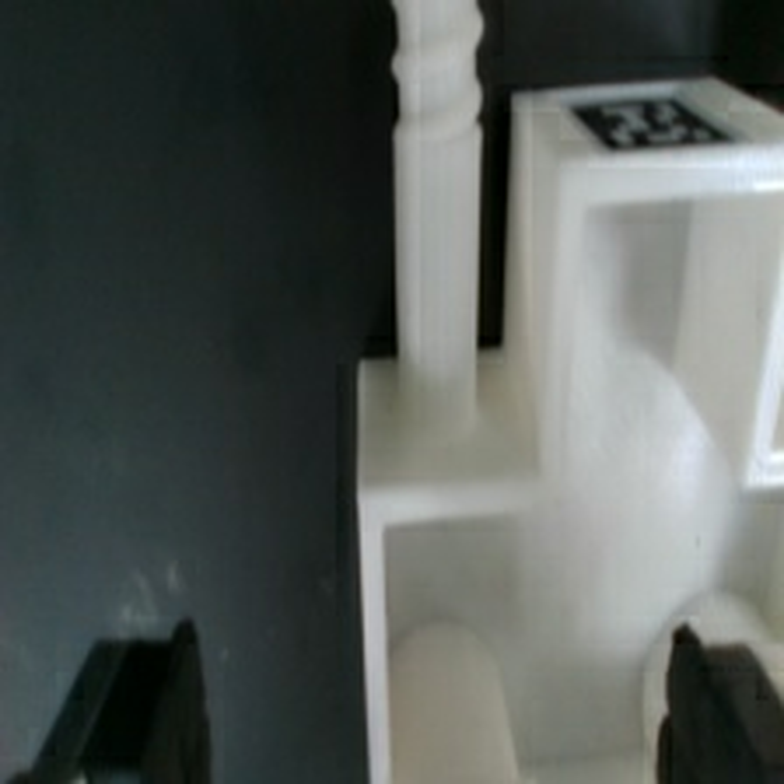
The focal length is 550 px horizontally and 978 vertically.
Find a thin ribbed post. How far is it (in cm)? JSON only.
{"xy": [432, 176], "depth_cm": 8.7}
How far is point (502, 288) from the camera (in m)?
0.115
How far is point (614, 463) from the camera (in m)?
0.125
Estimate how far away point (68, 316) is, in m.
0.112
